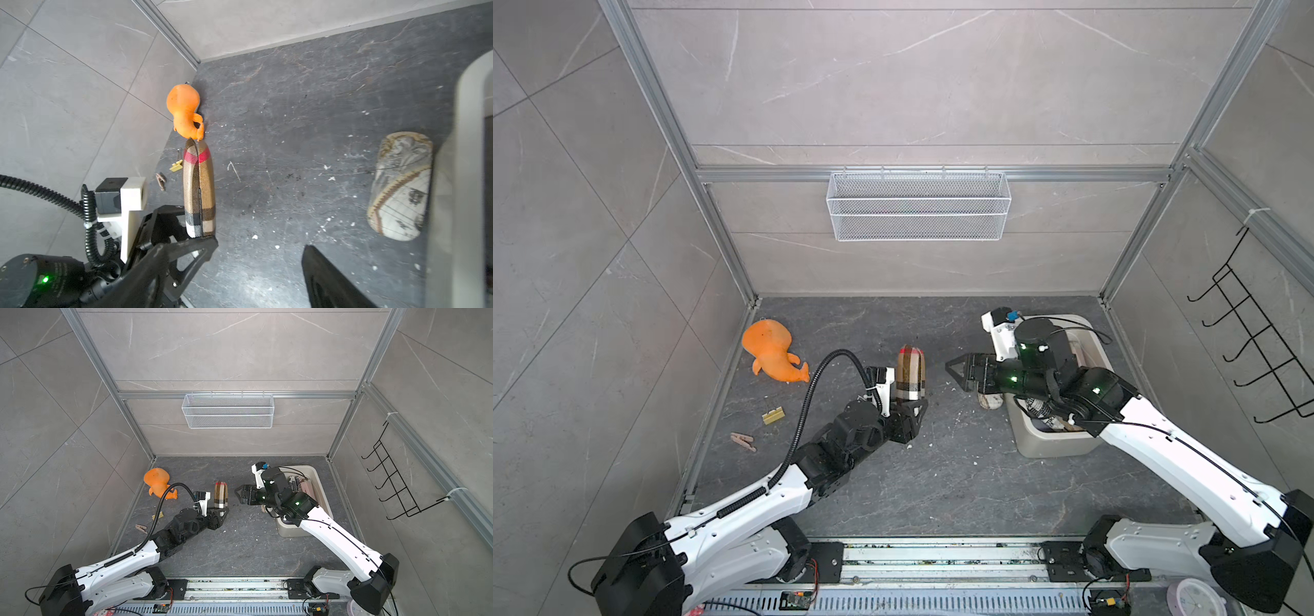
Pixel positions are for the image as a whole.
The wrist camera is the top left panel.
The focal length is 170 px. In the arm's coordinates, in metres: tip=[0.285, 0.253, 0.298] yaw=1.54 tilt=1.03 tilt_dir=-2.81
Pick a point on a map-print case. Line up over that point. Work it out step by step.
Map-print case: at (400, 187)
Going straight down, the gripper lands at: (319, 249)
Error right in the image ≈ 0.134 m
Error up in the image ≈ 0.078 m
Image right, in the arm's axes = (cos(yaw), sin(yaw)) = (cos(1.54), sin(1.54)) = (0.031, 1.000)
Image up, in the arm's axes = (-sin(yaw), cos(yaw)) = (-1.000, 0.031)
Move = error right × image right + error up × image up = 0.134 × (0.031, 1.000) + 0.078 × (-1.000, 0.031) = (-0.074, 0.136) m
Goal = tip + move = (0.285, 0.253) + (-0.074, 0.136) = (0.211, 0.389) m
Distance to move = √((-0.074)² + 0.136²) = 0.155 m
Already lined up (within 0.02 m)? 0.155 ≥ 0.02, so no
